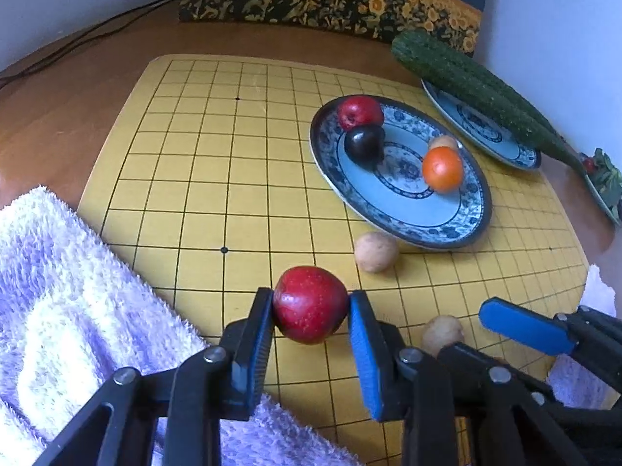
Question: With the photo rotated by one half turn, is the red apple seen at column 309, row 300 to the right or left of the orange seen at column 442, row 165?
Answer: Right

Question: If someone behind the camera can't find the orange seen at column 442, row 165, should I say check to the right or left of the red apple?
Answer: Right

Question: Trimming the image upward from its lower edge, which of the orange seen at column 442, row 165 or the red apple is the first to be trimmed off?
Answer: The red apple

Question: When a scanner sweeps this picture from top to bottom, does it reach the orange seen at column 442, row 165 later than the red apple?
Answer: No

